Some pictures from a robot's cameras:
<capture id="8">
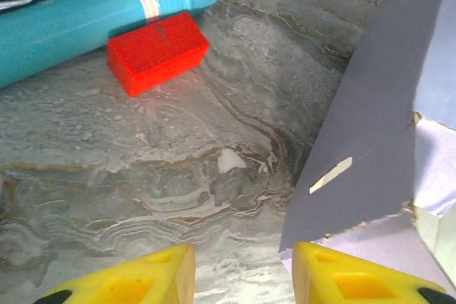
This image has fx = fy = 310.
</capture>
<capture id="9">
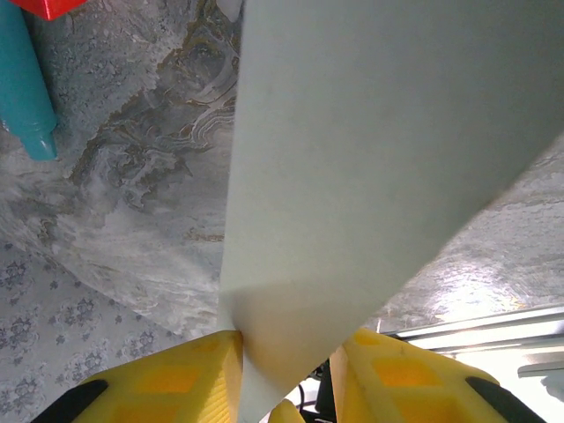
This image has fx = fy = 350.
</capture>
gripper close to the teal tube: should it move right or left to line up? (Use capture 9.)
left
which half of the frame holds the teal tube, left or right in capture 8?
left
